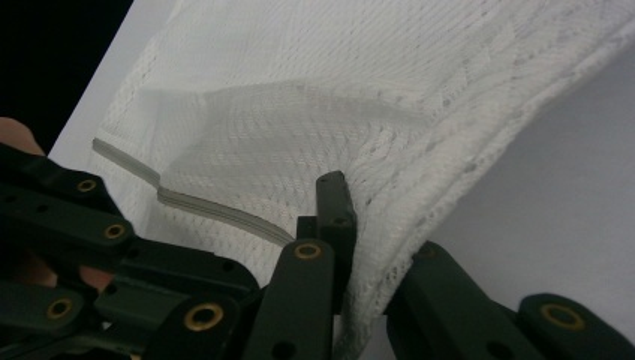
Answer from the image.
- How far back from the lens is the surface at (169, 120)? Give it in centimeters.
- 25.3cm
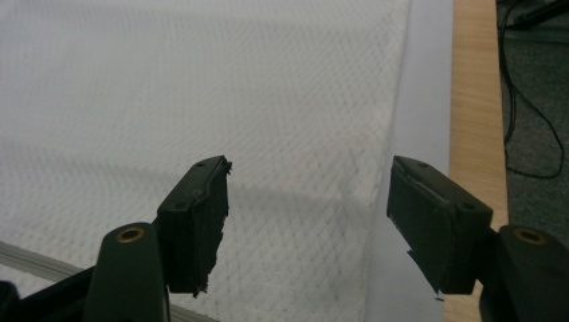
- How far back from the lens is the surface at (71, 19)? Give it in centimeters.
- 28.5cm
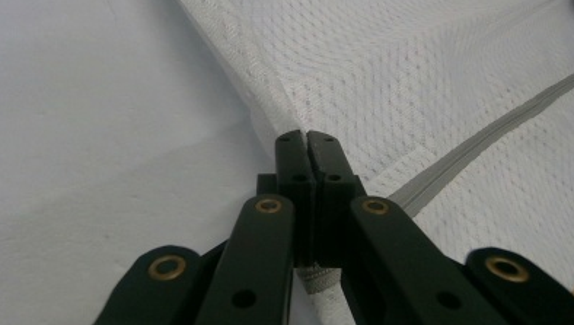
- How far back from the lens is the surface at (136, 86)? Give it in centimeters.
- 12.1cm
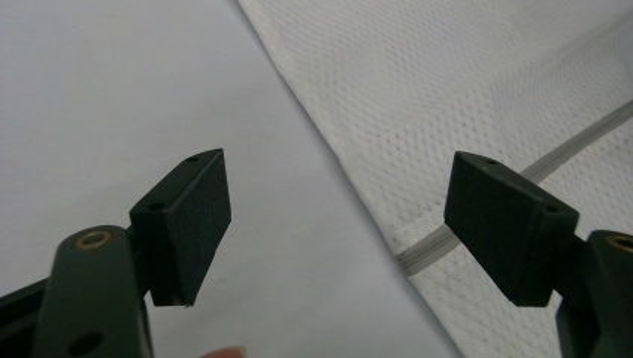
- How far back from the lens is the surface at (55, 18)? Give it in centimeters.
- 19.5cm
